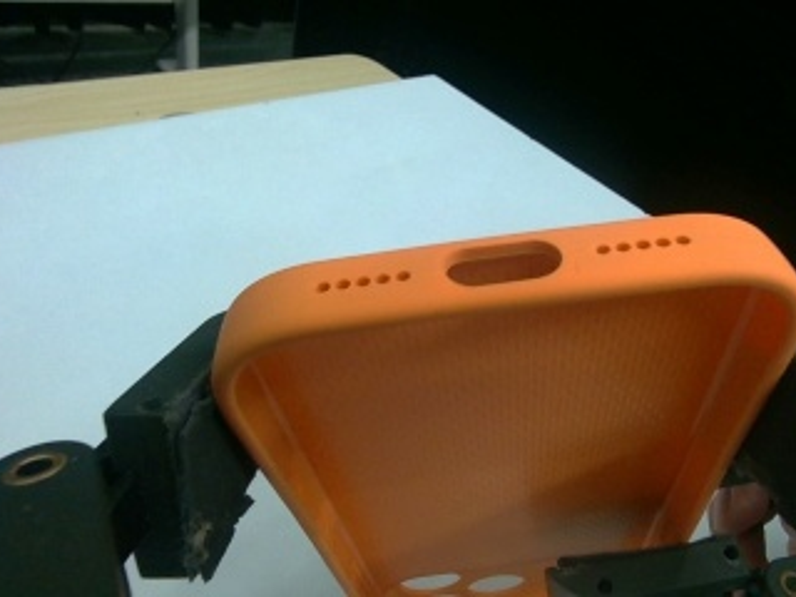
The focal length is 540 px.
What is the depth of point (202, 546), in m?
0.068
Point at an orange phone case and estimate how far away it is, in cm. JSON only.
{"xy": [488, 394], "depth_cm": 8.1}
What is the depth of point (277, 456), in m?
0.077
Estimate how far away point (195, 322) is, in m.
0.243
